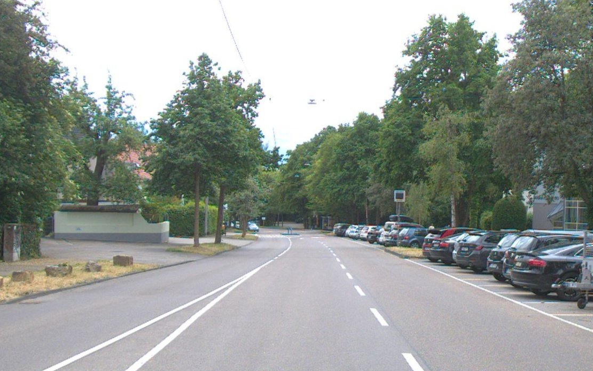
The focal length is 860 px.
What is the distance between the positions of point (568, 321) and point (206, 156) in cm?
3042

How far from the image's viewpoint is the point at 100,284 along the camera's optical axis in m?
22.8

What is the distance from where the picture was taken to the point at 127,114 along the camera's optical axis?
55306 mm

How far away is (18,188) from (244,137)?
59.8ft

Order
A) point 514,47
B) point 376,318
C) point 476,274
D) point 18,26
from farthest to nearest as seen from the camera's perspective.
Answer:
point 514,47
point 476,274
point 18,26
point 376,318

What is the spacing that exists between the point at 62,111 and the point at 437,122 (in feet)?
108

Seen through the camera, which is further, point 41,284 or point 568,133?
point 568,133

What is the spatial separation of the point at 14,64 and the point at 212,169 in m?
21.0

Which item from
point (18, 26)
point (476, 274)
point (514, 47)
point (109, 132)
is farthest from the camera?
point (109, 132)

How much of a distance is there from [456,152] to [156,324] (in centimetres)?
3473

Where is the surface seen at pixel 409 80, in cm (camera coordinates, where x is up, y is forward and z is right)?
(687, 5929, 778)

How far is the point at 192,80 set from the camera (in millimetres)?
45437

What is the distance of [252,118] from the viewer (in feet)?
184

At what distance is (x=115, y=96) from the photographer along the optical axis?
55.7 m

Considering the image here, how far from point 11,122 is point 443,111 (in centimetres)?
3719

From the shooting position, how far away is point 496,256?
2538cm

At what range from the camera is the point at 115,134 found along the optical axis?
178 ft

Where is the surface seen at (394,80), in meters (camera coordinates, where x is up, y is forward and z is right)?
(6.99, 60.18, 6.85)

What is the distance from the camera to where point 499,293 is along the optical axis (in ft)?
67.8

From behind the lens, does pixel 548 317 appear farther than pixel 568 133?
No

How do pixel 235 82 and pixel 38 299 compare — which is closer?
pixel 38 299

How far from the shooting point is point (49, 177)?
30.0 m

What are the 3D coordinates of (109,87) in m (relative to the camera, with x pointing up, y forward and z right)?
(5.84, 55.58, -11.70)
